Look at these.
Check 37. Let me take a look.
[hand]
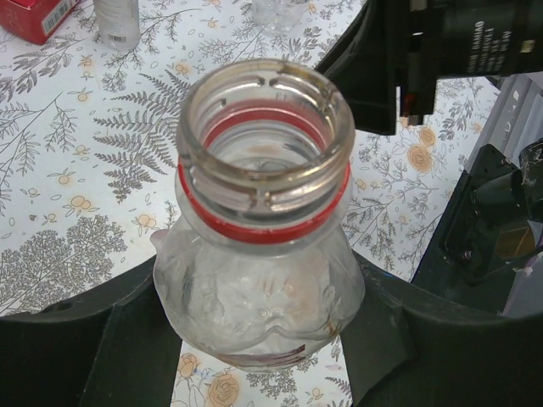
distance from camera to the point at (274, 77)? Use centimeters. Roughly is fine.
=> 8
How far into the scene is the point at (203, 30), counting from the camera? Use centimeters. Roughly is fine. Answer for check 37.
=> 39
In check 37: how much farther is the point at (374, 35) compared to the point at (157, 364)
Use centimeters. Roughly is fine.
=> 8
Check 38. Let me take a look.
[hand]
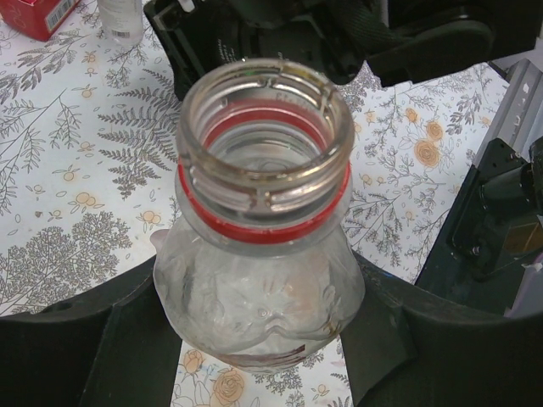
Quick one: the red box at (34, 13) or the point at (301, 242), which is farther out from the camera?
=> red box at (34, 13)
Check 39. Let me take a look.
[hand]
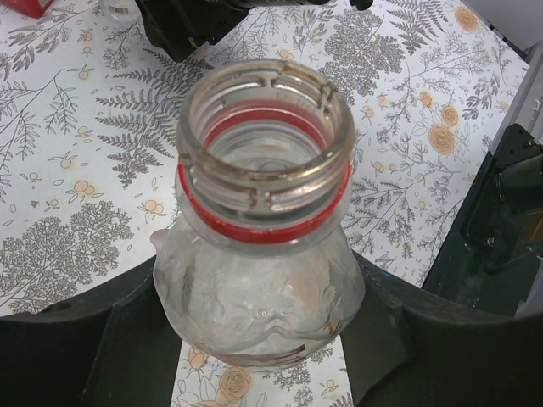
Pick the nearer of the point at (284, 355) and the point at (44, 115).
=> point at (284, 355)
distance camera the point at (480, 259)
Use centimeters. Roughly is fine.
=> 39
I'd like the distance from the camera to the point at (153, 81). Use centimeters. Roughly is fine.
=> 32
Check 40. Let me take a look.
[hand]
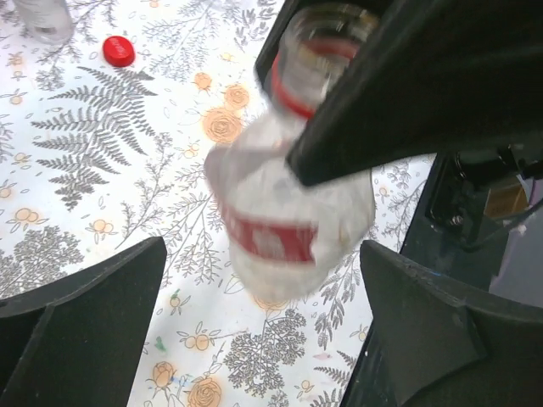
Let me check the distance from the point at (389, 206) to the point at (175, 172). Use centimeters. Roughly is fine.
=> 24
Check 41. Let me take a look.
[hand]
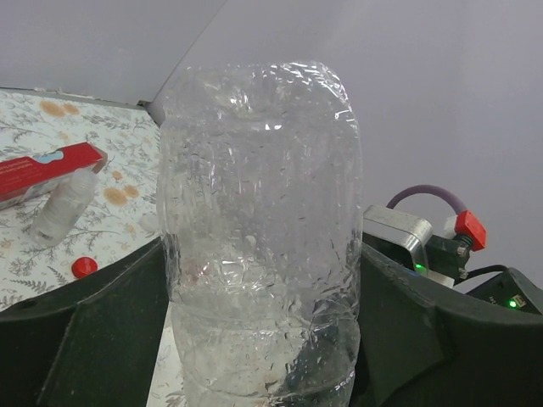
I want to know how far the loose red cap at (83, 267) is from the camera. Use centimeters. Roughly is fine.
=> 42
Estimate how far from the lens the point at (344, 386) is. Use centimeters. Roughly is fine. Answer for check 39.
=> 31
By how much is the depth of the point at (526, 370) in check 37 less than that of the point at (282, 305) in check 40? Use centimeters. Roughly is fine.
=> 27
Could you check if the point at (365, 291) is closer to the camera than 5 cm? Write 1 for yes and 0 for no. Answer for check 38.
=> 0
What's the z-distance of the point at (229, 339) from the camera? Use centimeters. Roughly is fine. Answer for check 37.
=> 8
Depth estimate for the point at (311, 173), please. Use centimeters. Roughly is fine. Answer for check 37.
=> 7
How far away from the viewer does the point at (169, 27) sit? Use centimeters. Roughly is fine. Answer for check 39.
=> 26
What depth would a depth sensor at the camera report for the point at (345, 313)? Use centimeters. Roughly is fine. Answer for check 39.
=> 9
